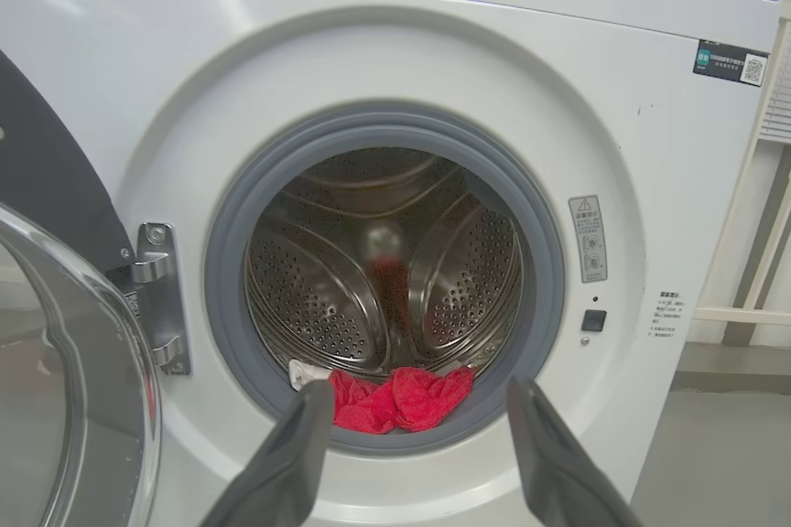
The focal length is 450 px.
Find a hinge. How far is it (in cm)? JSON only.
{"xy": [155, 291], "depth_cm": 35.2}
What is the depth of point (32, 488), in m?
0.254
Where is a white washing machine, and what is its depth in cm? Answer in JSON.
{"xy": [493, 145], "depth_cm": 35.0}
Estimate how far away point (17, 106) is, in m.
0.216
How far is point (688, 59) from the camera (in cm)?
32.7
